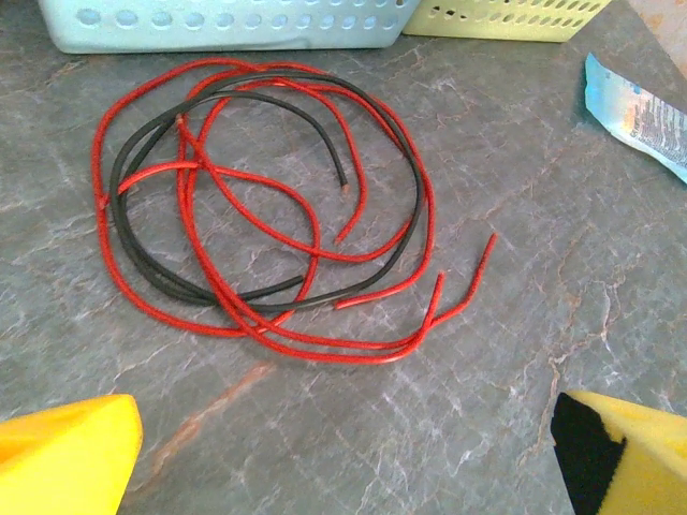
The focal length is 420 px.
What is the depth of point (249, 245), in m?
0.189
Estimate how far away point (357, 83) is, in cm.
25.7
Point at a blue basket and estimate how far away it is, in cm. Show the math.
Position in the image: (216, 32)
Opposite edges: (47, 27), (404, 27)
Apparent size = 404 - 47 = 357 px
Real size ~ 18.9 cm
Depth = focal length * real size / apparent size = 420 * 18.9 / 357 = 22.2 cm
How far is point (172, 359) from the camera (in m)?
0.158
